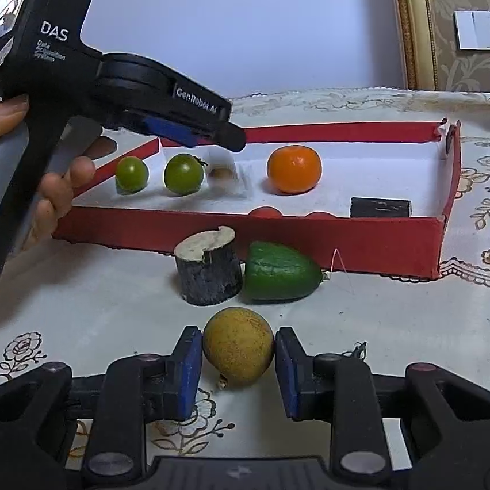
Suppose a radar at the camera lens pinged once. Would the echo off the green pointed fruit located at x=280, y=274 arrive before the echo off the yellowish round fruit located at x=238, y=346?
no
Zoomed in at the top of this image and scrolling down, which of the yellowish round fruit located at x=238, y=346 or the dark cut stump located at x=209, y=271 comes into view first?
the dark cut stump
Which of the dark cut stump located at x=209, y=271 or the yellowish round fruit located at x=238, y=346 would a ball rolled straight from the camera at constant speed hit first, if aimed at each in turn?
the yellowish round fruit
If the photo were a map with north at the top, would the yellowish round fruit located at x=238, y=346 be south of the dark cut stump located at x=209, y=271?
yes
